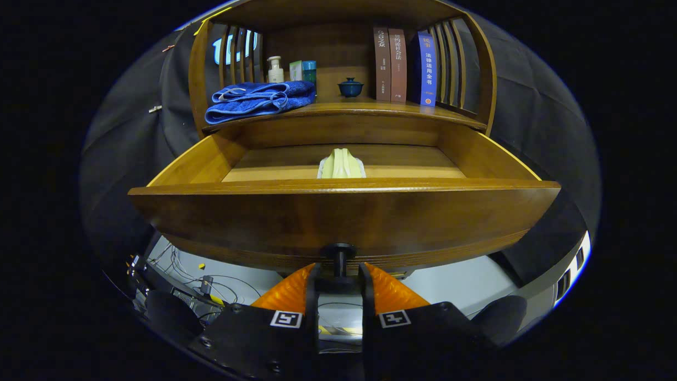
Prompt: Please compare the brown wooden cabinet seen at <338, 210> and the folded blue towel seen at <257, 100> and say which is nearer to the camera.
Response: The brown wooden cabinet

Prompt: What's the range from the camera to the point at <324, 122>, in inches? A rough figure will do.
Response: 14 in

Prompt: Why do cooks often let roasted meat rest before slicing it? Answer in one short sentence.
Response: Resting helps the meat keep more of its juices when it is cut.

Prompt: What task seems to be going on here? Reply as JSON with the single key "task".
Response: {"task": "opening or closing a drawer"}

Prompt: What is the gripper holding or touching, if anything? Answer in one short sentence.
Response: The gripper seems to be at the dark knob on the front of the drawer.

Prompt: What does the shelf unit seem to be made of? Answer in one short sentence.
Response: It seems to be made of brown wood.

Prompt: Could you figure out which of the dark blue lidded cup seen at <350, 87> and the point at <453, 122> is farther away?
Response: The dark blue lidded cup seen at <350, 87>

